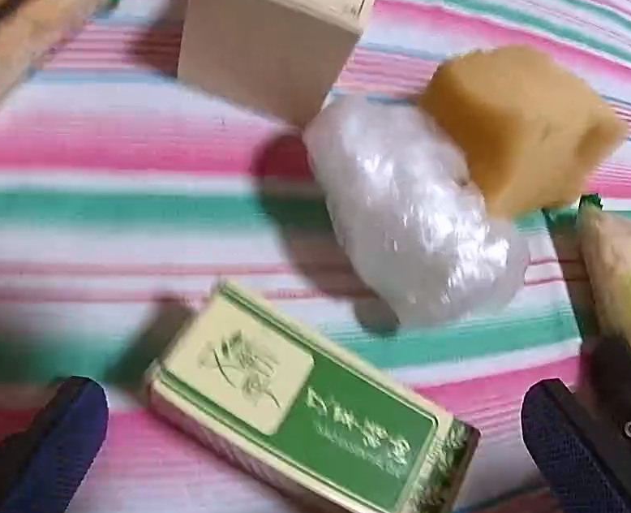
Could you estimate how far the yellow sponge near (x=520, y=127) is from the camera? 5.0 inches.
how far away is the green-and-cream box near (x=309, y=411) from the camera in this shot 3.9 inches.
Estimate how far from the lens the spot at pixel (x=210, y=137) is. 6.1 inches.
